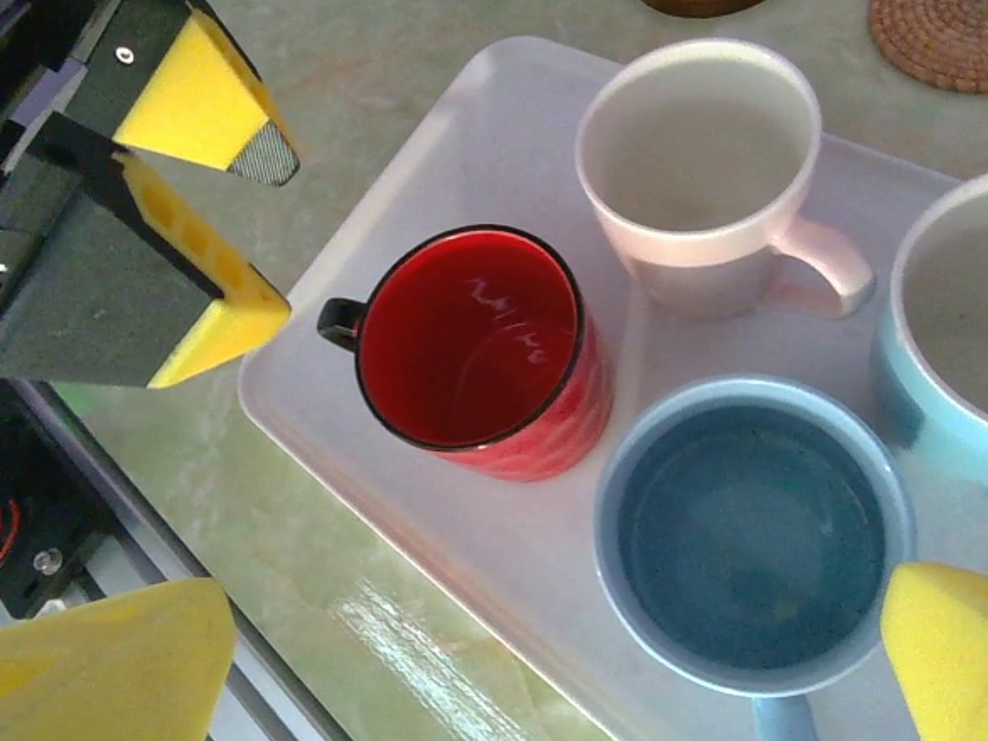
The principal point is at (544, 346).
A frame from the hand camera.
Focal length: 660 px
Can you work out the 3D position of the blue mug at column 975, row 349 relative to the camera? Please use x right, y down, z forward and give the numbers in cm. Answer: [17.1, 0.1, 25.8]
